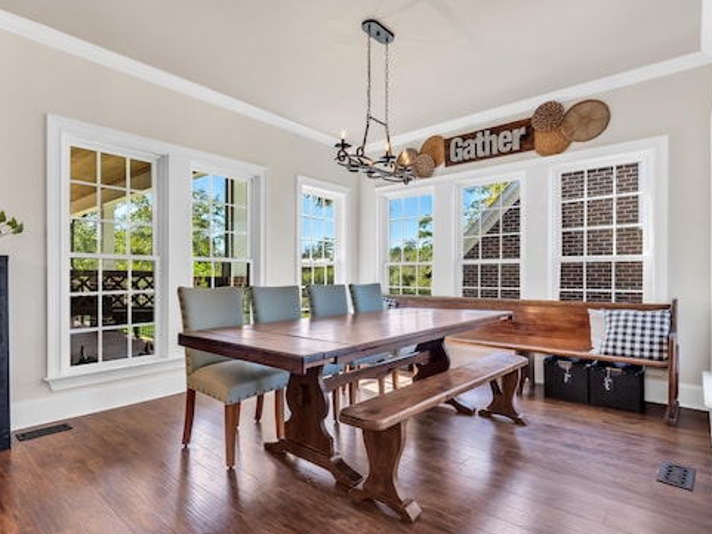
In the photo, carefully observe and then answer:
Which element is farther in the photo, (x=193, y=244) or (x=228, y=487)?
(x=193, y=244)

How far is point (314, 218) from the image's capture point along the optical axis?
217 inches

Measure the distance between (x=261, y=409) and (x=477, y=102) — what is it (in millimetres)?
3631

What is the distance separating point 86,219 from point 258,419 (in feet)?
7.02

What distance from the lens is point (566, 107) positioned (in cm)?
436

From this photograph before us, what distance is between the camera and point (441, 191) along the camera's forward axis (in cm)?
523

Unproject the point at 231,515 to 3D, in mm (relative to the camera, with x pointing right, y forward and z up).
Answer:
(-569, 1892, -1131)

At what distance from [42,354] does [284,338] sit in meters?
2.08

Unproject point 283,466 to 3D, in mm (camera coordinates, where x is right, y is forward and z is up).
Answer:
(-421, 2409, -1145)

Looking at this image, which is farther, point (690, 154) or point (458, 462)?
point (690, 154)

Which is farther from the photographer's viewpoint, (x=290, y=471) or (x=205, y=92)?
(x=205, y=92)

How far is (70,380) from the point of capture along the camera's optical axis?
314 cm

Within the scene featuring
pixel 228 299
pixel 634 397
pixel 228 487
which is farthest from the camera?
pixel 634 397

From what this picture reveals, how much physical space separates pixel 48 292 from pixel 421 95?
12.1 ft

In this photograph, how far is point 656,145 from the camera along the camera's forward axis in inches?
154

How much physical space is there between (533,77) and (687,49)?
1092 mm

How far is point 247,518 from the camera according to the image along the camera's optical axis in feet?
6.15

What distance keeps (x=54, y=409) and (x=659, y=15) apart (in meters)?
5.13

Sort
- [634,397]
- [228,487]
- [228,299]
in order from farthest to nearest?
1. [634,397]
2. [228,299]
3. [228,487]

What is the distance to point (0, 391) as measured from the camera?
2.51m

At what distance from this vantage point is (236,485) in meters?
2.17

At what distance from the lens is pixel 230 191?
178 inches

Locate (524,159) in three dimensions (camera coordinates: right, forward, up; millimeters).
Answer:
(1719, 4611, 1106)
